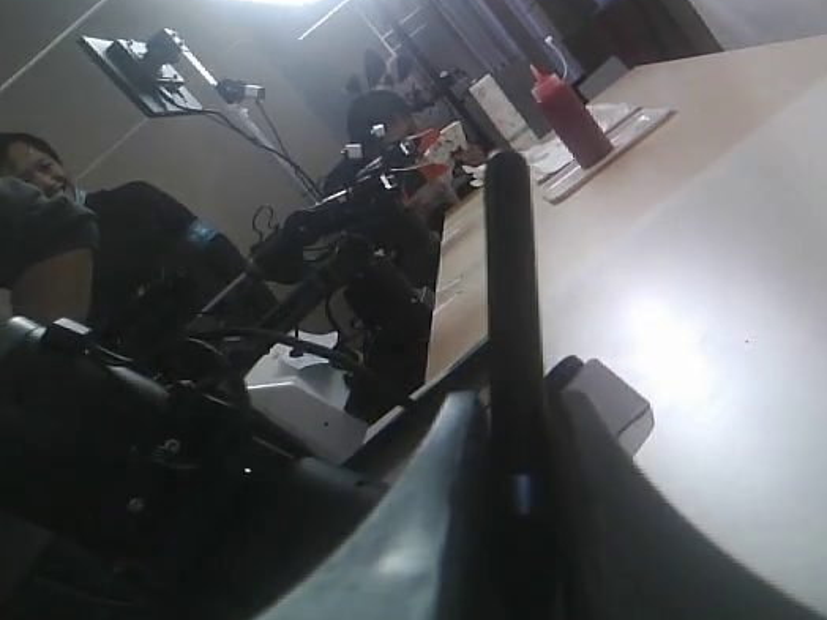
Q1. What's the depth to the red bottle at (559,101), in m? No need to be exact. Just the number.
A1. 1.4

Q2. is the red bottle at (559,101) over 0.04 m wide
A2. Yes.

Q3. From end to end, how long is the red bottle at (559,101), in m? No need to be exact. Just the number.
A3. 0.2

